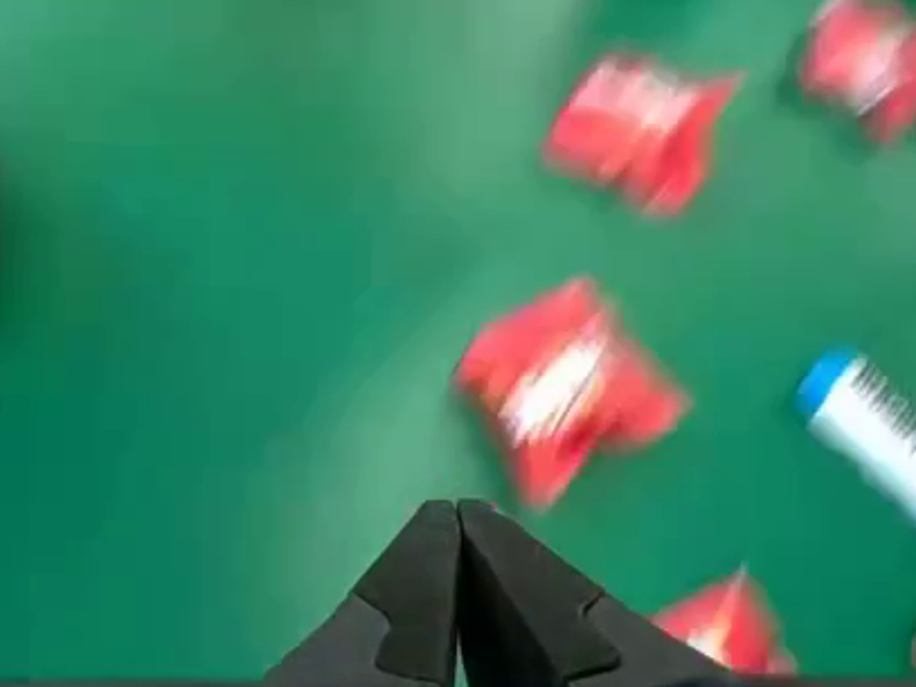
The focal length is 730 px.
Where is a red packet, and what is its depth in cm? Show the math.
Pixel: (572, 390)
Endpoints: (520, 308), (601, 443)
Span in pixels = √((601 - 520)² + (443 - 308)²) = 157 px
Actual span ≈ 6.6 cm
Depth = focal length × actual span / span in pixels = 730 × 6.6 / 157 = 30.7 cm
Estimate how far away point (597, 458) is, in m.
0.301
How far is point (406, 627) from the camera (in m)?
0.066
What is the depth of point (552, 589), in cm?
7.5
